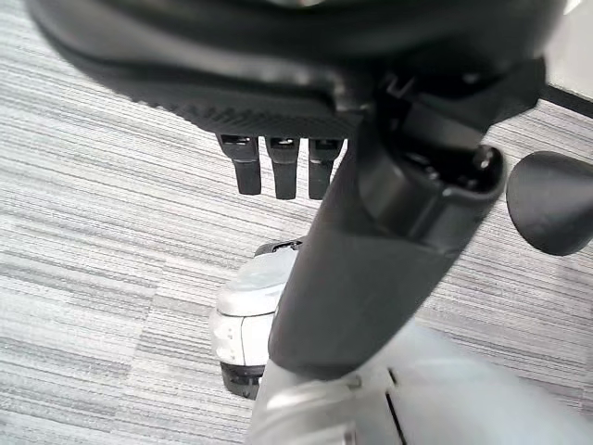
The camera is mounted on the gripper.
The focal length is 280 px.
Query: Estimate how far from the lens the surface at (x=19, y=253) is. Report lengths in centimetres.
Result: 55.5 centimetres
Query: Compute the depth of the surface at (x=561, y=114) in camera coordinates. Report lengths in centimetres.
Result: 75.9 centimetres
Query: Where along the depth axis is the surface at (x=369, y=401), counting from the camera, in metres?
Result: 0.097 metres
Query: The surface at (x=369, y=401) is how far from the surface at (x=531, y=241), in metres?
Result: 0.827 metres
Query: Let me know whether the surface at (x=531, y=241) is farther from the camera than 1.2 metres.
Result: No
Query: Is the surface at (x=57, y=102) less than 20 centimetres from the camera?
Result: No
